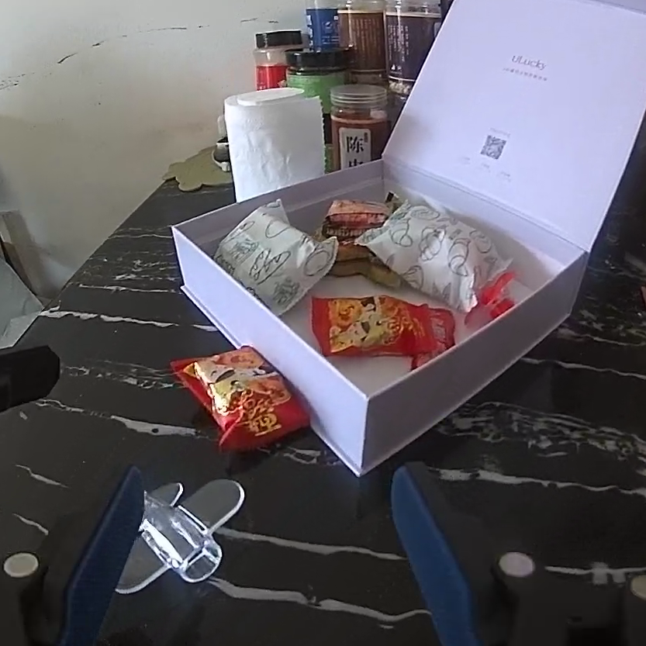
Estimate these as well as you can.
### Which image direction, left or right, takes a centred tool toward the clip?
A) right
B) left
B) left

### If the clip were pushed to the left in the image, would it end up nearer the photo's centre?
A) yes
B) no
B) no

